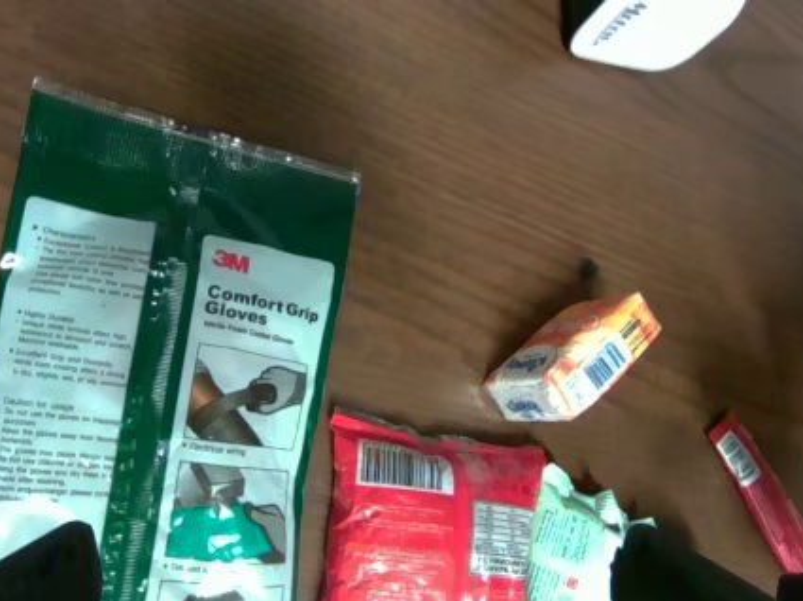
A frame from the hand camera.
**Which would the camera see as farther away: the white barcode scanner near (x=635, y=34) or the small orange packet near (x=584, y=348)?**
the white barcode scanner

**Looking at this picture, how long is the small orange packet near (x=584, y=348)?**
approx. 87 millimeters

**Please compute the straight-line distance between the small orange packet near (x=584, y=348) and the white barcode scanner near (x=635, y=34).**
approx. 188 millimeters

